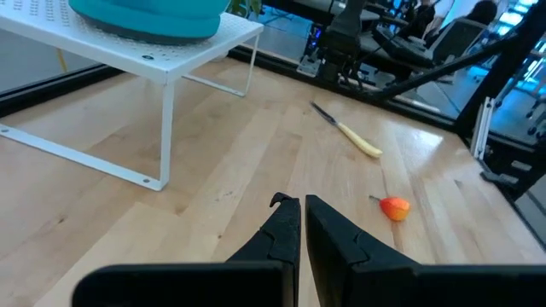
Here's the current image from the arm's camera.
The real-world width of the orange-red toy fruit is close to 3 centimetres.
The scene depth at the orange-red toy fruit is 35 centimetres.
Looking through the camera, the yellow-handled knife is about 48 centimetres away.
